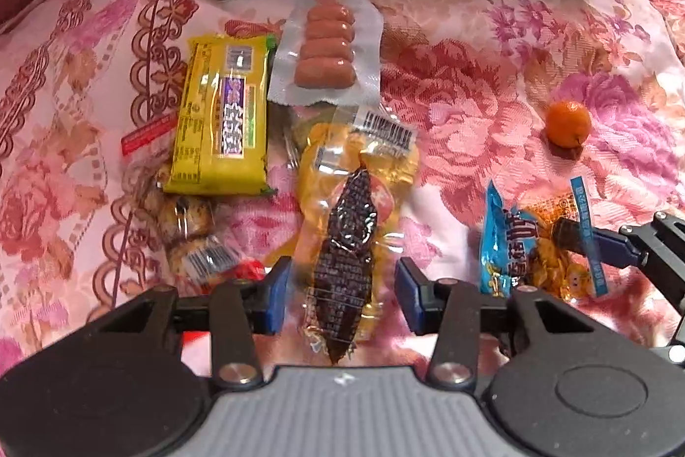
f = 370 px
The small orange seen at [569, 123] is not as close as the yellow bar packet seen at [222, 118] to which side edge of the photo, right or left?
left

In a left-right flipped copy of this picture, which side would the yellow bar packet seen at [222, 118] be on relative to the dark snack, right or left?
right

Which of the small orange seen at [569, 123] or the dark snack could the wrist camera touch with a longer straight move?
the small orange

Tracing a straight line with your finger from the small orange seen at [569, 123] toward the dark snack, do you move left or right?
left

